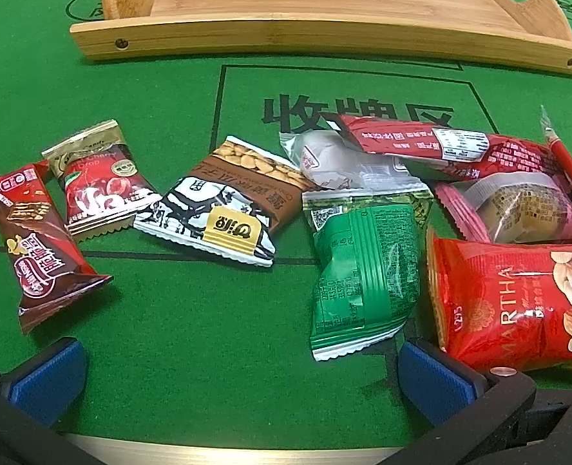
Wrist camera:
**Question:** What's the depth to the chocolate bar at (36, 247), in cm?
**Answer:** 16.2 cm

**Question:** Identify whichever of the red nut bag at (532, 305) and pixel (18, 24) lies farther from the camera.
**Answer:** pixel (18, 24)

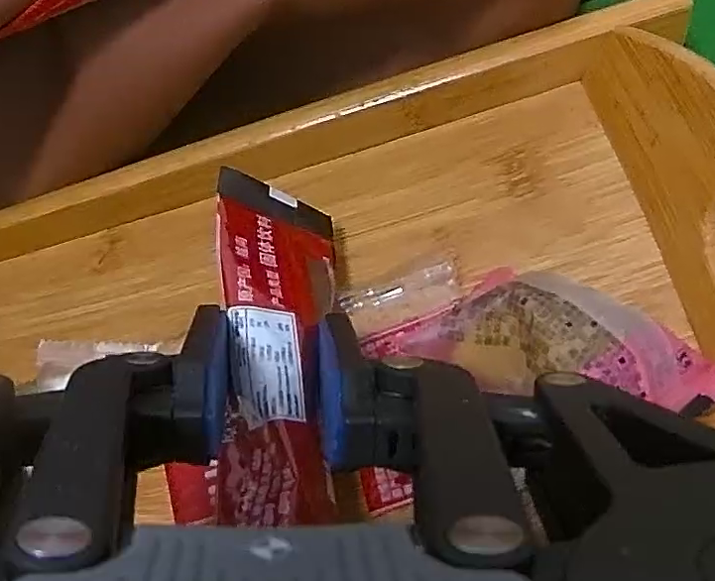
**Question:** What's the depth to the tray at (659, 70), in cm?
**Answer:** 18.4 cm

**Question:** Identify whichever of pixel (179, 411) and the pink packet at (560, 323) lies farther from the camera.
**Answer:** the pink packet at (560, 323)

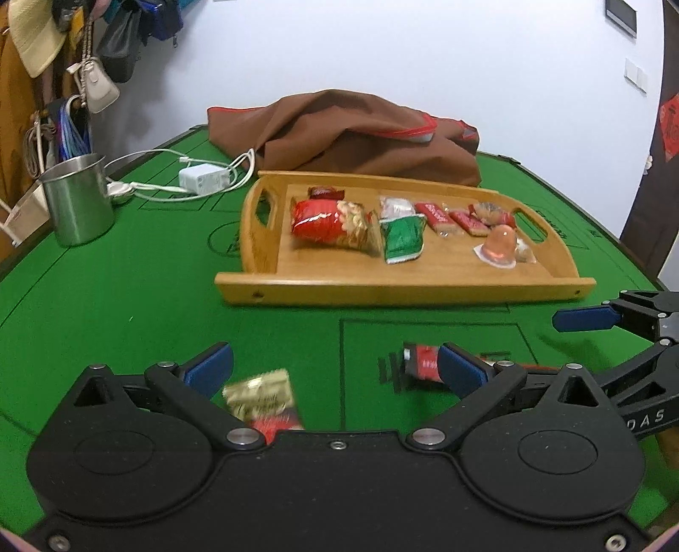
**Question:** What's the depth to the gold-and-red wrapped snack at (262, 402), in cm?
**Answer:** 16.5 cm

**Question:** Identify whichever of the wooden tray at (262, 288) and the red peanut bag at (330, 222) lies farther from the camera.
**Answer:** the red peanut bag

